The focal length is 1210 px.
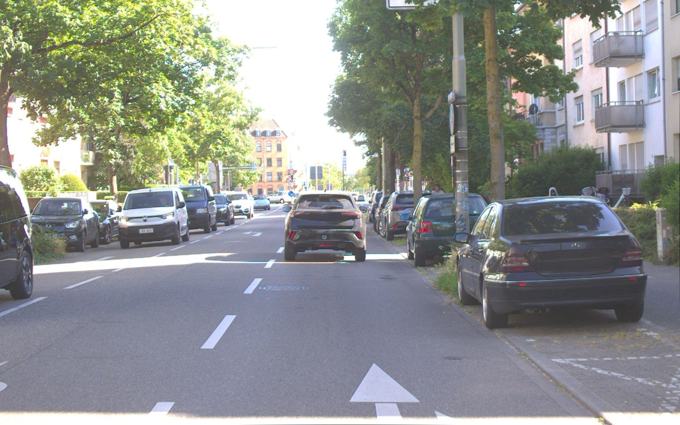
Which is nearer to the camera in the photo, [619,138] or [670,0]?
[670,0]

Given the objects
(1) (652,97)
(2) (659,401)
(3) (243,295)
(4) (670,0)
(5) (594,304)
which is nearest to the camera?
(2) (659,401)

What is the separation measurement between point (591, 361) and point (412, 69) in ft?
80.7

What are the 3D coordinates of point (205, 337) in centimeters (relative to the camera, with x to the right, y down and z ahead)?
(-136, 132, 1243)

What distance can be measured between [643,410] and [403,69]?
89.6ft

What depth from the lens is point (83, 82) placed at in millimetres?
31939

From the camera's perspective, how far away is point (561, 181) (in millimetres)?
54186

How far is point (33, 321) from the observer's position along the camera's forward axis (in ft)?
46.9

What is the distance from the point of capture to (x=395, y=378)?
387 inches

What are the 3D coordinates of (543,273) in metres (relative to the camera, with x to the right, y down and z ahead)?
(2.09, 0.66, 12.33)

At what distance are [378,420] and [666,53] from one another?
41.3 metres

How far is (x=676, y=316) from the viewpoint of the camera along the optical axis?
13725 mm

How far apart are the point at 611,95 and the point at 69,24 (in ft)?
109

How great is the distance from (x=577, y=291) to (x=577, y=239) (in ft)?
1.72

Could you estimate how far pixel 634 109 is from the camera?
48485 millimetres

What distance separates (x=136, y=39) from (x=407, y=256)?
9.64 m

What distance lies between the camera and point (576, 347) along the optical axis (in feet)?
37.9

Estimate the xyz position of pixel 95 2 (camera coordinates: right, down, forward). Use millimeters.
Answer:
(-6345, -5348, 31754)

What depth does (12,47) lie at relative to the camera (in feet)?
95.1

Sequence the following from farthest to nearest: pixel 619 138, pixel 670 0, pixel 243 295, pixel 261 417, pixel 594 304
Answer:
1. pixel 619 138
2. pixel 670 0
3. pixel 243 295
4. pixel 594 304
5. pixel 261 417

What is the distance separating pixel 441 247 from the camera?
77.5 feet

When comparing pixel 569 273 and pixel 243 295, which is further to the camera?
pixel 243 295
